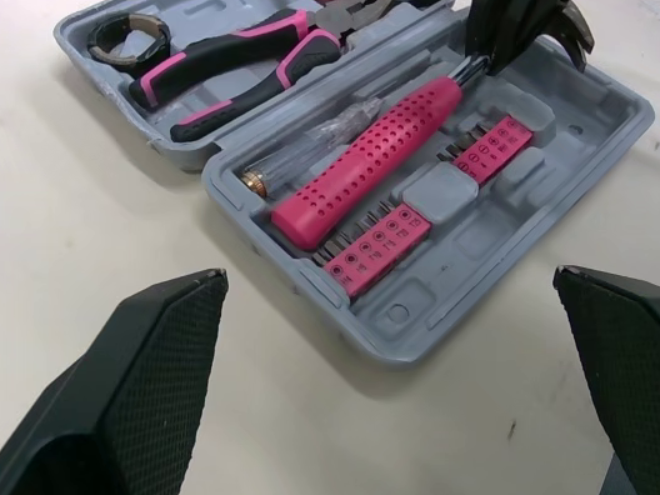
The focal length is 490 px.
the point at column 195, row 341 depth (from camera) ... 9 cm.
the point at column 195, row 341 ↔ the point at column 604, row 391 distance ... 7 cm.
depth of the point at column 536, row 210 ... 21 cm.
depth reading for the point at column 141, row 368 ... 7 cm.
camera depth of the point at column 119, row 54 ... 26 cm.
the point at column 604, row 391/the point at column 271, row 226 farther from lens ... The point at column 271, row 226.
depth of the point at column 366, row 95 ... 24 cm.
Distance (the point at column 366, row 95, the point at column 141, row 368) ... 20 cm.
